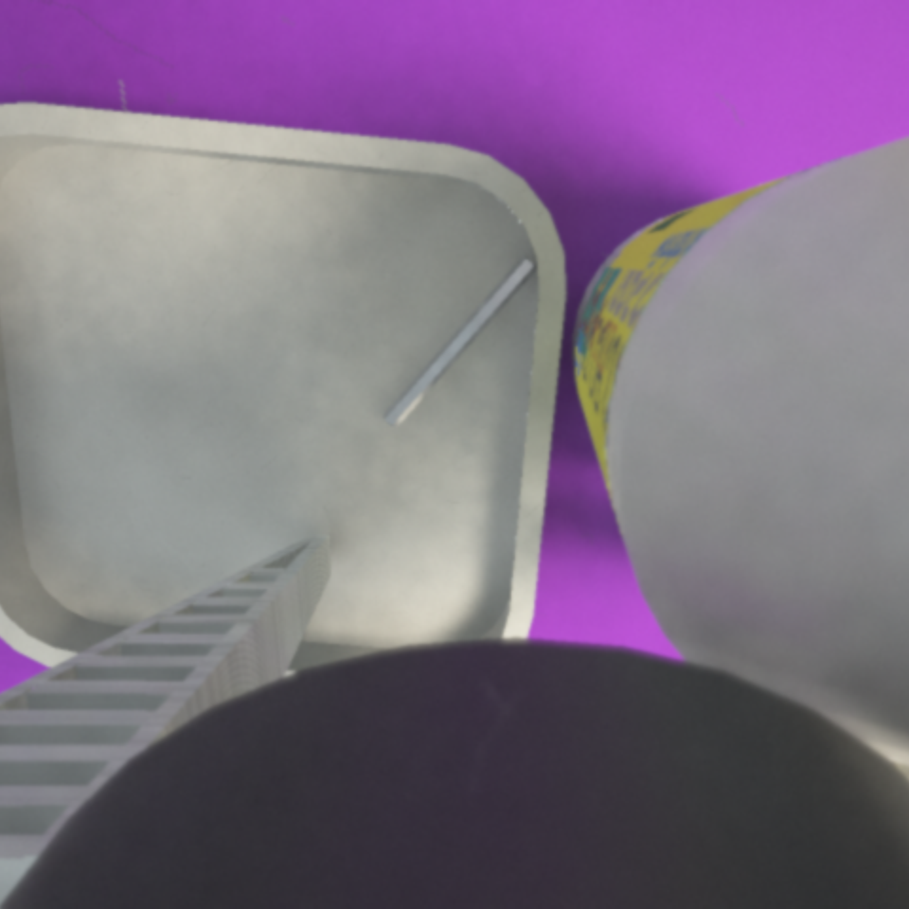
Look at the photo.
1. By how much, and which way, is the tray at x=235, y=374 off to the side of the gripper?
It comes to 60 mm to the left.
2. Tell me the distance from the camera to the driver bit at x=461, y=341.
Depth: 144 mm.
3. How far do you have to raise or lower the gripper, in its own frame, to point straight at the driver bit at x=461, y=341?
Moving 48 mm up aligns it.
